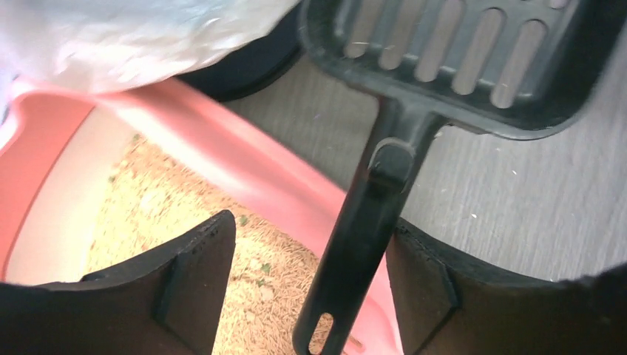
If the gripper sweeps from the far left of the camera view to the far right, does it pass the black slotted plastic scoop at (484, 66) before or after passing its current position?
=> After
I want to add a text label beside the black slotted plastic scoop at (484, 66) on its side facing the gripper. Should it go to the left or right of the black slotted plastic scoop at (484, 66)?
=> Left
